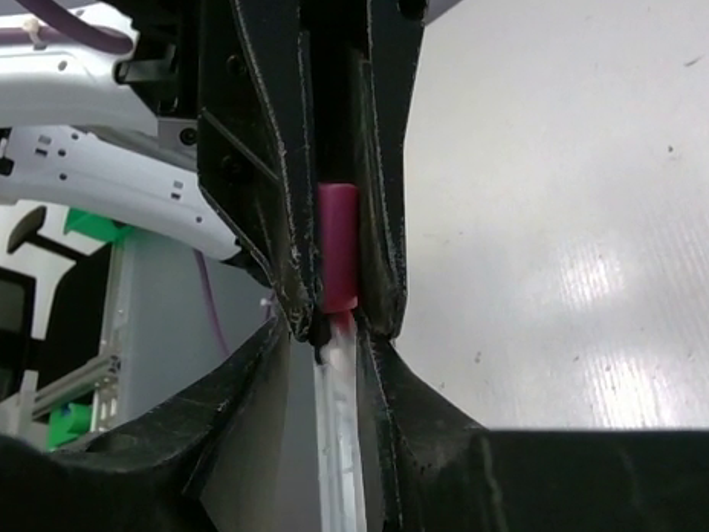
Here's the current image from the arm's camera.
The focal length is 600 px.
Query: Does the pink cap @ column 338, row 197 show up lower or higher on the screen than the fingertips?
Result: higher
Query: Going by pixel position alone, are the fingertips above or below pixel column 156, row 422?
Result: above
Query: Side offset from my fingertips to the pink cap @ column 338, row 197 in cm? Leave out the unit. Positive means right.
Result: +0.4
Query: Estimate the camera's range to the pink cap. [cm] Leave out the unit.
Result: 13.6
